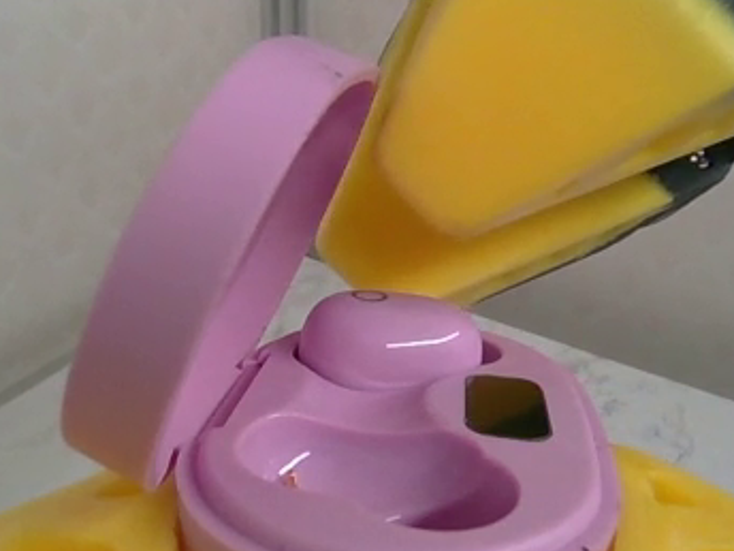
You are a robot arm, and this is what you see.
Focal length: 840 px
The span of the seated earbud along its longest direction is 0.8 inches.
Between the seated earbud and the lid, the more distant from the lens is the seated earbud.
